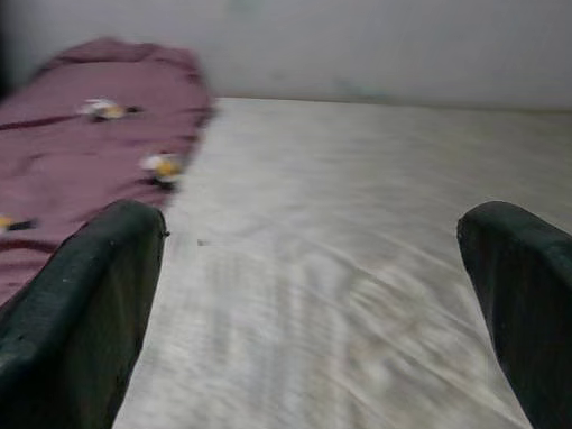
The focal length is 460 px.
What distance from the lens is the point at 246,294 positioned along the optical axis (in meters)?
0.622

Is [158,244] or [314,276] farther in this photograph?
[314,276]

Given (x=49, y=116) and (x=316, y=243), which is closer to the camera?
(x=316, y=243)

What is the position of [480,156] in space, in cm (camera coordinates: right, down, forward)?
(44.4, -13.2, 104.5)

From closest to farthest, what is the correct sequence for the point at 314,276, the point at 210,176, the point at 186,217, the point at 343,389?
the point at 343,389, the point at 314,276, the point at 186,217, the point at 210,176

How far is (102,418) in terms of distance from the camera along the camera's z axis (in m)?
0.074

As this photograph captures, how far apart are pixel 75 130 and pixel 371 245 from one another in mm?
676

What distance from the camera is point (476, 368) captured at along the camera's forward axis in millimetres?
537

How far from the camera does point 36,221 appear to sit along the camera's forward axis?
691 mm

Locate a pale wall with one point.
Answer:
[369,3]

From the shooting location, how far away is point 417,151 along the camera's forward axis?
105.1 centimetres

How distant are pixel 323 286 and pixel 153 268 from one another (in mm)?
559

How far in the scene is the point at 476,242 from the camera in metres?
0.098

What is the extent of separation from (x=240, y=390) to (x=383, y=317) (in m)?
0.208

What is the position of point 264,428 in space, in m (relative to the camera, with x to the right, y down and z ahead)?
(-0.022, 0.210, 0.462)

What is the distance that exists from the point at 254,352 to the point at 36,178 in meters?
0.542

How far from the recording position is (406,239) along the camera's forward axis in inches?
29.49

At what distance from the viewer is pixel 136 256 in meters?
0.085
